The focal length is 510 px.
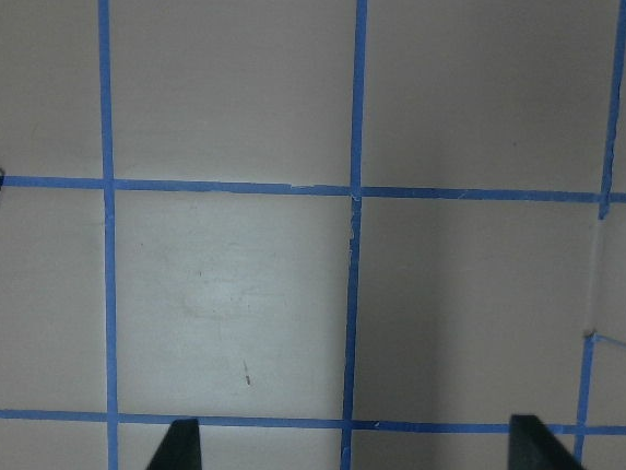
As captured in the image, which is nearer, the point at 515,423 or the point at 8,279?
the point at 515,423

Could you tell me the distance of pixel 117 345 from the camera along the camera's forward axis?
508 mm

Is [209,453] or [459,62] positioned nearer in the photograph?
[459,62]

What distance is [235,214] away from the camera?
0.494m

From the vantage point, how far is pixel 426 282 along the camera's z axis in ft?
1.647

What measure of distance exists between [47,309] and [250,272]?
0.680 ft

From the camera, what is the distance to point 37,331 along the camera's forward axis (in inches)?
19.94

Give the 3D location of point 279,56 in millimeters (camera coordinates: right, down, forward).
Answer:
(-32, -167, 478)

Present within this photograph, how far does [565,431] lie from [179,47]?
0.542 meters

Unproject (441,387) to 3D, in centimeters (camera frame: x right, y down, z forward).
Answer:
(13.1, 15.6, 51.4)

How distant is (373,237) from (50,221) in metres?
0.316

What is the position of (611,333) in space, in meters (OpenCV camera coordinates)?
(0.301, 0.100, 0.508)

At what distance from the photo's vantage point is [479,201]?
0.493 m

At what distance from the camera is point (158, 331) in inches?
19.96

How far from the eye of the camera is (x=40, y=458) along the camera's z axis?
1.710ft

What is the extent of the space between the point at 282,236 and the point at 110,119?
0.197 m

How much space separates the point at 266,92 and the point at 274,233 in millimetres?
134

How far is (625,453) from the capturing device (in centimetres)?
52.2

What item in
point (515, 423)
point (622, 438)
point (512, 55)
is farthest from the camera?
point (622, 438)

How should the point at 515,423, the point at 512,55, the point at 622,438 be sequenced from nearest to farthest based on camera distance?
the point at 515,423, the point at 512,55, the point at 622,438

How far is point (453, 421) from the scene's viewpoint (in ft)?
1.698

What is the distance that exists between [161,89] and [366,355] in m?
0.328
